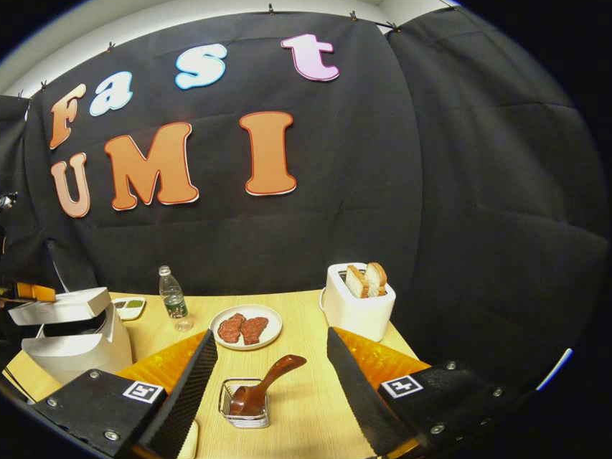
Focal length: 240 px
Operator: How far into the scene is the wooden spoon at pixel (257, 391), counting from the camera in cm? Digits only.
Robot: 25.3
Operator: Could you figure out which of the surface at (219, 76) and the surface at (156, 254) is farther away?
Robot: surface at (156, 254)
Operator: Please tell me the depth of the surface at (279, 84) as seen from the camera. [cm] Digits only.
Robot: 62.0
